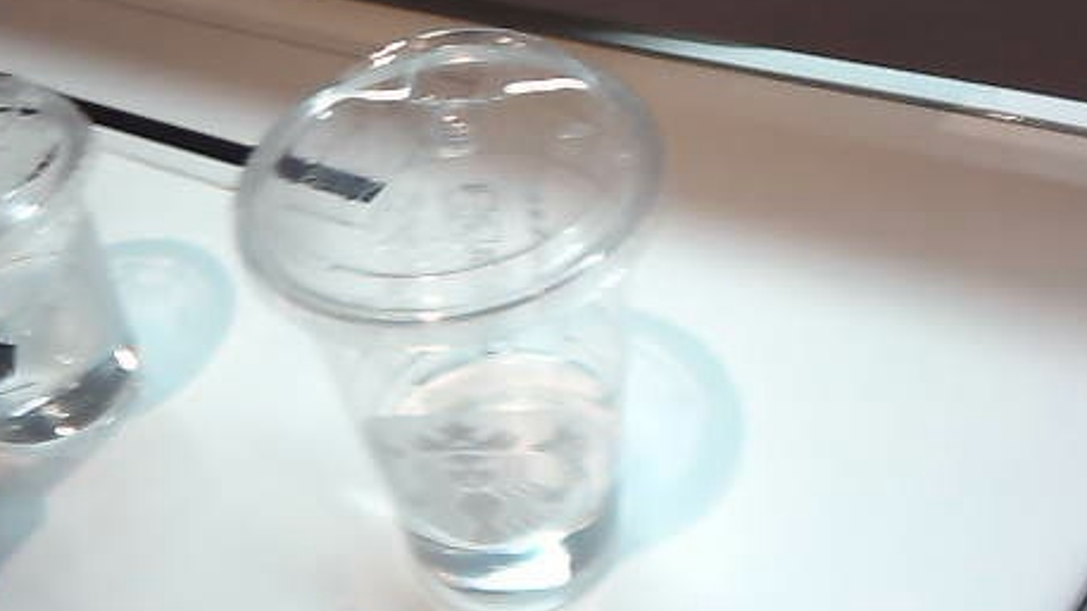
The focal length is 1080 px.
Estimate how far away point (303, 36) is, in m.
0.570
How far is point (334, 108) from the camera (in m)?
0.255
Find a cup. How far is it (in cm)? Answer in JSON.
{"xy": [445, 208], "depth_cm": 22.9}
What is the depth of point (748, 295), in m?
0.394
